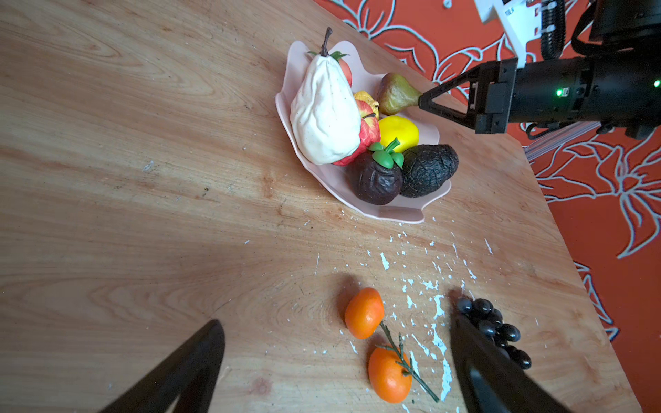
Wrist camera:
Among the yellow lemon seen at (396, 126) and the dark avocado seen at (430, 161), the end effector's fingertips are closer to the dark avocado.
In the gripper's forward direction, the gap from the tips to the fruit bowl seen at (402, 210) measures 0.176 m.
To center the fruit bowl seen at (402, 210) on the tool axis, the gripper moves 0.081 m to the right and 0.045 m down.
